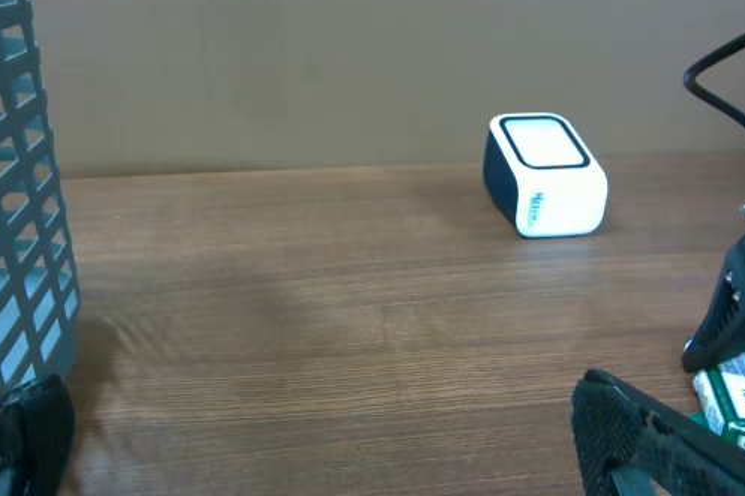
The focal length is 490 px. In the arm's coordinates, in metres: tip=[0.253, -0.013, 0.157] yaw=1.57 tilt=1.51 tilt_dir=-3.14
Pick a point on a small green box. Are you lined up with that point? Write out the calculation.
Small green box: at (741, 400)
Going straight down, the gripper lands: below the picture
Gap right in the picture ≈ 0.222 m
Gap up in the picture ≈ 0.114 m
Picture right, in the arm's axes = (cos(yaw), sin(yaw)) = (cos(1.57), sin(1.57)) = (0.001, 1.000)
Picture up, in the arm's axes = (-sin(yaw), cos(yaw)) = (-1.000, 0.001)
Move = gap right × picture right + gap up × picture up = 0.222 × (0.001, 1.000) + 0.114 × (-1.000, 0.001) = (-0.114, 0.222) m
Target = tip + move = (0.253, -0.013) + (-0.114, 0.222) = (0.139, 0.209) m
Distance to move = √((-0.114)² + 0.222²) = 0.250 m
Lined up (within 0.02 m)? 0.250 ≥ 0.02, so no
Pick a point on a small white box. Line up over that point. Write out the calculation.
Small white box: at (544, 180)
Going straight down, the gripper lands: below the picture
Gap right in the picture ≈ 0.199 m
Gap up in the picture ≈ 0.345 m
Picture right, in the arm's axes = (cos(yaw), sin(yaw)) = (cos(1.57), sin(1.57)) = (0.001, 1.000)
Picture up, in the arm's axes = (-sin(yaw), cos(yaw)) = (-1.000, 0.001)
Move = gap right × picture right + gap up × picture up = 0.199 × (0.001, 1.000) + 0.345 × (-1.000, 0.001) = (-0.345, 0.199) m
Target = tip + move = (0.253, -0.013) + (-0.345, 0.199) = (-0.092, 0.186) m
Distance to move = √((-0.345)² + 0.199²) = 0.398 m
Lined up already (within 0.02 m)? 0.398 ≥ 0.02, so no
